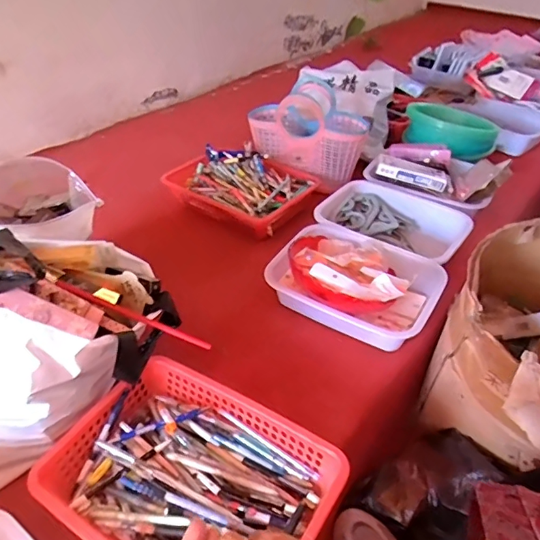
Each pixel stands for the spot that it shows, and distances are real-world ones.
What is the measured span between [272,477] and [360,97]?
99.0 centimetres

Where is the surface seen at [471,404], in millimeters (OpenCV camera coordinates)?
(298, 199, 723)

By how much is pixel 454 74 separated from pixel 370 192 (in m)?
0.933

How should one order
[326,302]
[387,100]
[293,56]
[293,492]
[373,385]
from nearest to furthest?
[293,492]
[326,302]
[373,385]
[387,100]
[293,56]

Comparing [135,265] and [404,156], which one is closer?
[135,265]

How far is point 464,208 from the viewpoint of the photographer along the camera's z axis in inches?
41.01

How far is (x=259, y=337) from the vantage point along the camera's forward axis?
41.37 inches

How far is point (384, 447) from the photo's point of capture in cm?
103.8

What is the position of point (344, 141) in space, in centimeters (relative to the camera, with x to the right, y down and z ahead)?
(16.8, -29.1, 110.9)

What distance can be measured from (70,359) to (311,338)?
55.2 cm

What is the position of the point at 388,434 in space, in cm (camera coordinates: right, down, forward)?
(25.0, 34.8, 103.1)

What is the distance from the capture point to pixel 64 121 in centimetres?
146.1

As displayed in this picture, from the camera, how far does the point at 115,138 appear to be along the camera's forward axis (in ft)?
5.268

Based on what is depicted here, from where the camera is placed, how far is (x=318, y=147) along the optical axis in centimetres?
115.5

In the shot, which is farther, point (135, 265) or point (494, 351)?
point (135, 265)

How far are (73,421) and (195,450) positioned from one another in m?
0.164

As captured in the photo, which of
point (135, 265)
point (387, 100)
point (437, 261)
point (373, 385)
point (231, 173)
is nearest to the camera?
point (135, 265)

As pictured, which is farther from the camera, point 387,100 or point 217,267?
point 387,100

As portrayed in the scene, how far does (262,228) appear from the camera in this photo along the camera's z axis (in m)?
1.045

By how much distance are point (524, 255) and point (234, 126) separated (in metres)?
1.248

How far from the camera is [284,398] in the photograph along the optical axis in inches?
42.42

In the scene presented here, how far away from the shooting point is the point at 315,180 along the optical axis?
3.947 ft

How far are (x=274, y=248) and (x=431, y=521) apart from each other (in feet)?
1.913
